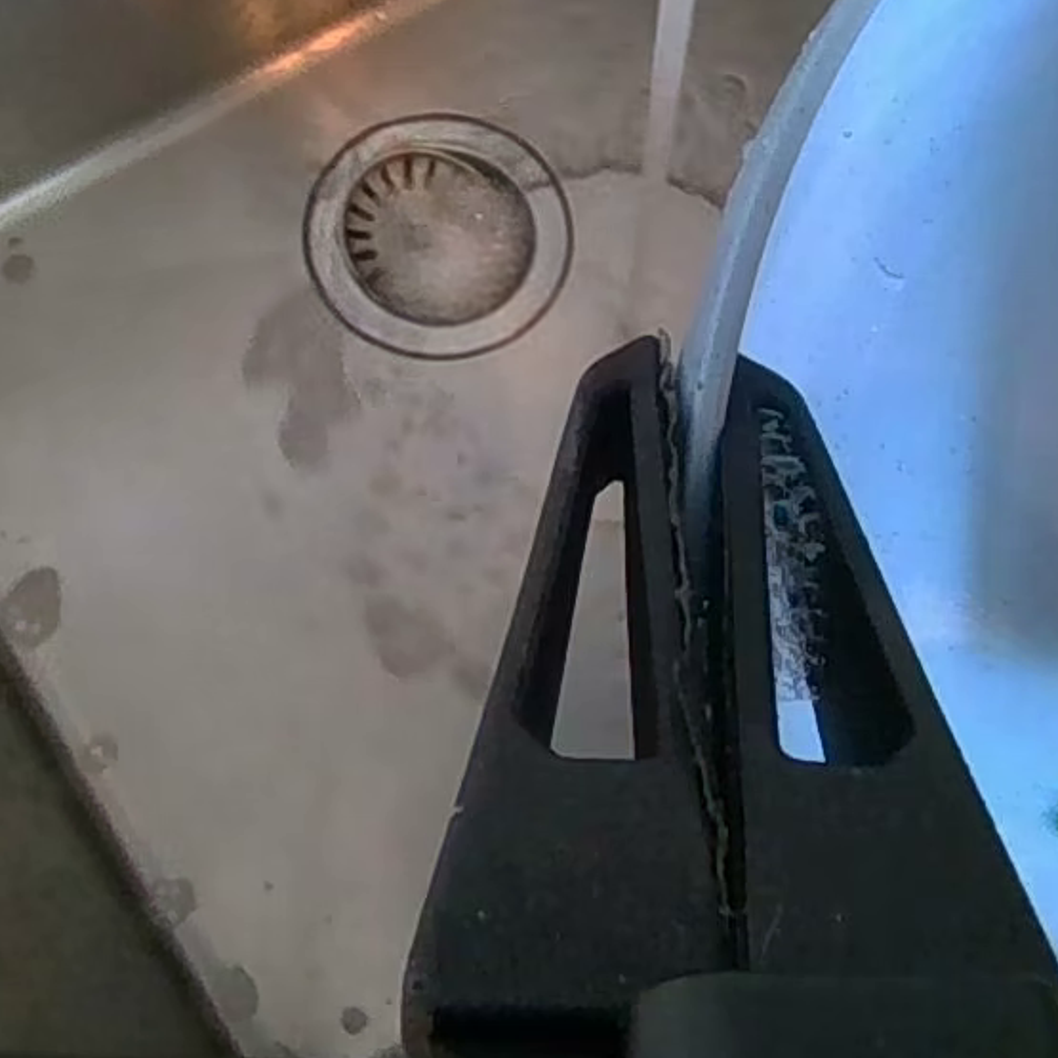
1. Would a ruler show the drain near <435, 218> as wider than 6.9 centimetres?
Yes
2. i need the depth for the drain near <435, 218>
I'd say 54.6 centimetres.
